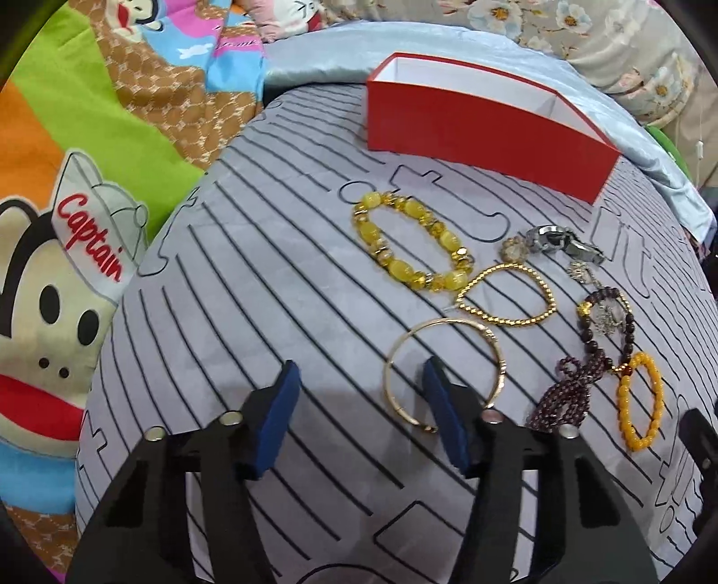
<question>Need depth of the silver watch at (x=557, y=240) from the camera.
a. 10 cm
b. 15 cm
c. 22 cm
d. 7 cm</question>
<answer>b</answer>
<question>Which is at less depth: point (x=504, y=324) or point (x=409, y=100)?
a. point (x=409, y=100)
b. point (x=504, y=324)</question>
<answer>b</answer>
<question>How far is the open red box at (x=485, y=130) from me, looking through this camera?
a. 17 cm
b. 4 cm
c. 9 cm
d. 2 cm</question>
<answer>a</answer>
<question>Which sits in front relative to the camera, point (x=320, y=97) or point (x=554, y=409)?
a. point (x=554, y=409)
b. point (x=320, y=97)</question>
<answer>a</answer>
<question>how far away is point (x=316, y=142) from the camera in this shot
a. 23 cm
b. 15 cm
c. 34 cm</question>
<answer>a</answer>
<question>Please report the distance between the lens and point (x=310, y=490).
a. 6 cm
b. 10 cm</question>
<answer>b</answer>
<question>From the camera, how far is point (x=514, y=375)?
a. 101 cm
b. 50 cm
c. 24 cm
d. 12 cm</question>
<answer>d</answer>
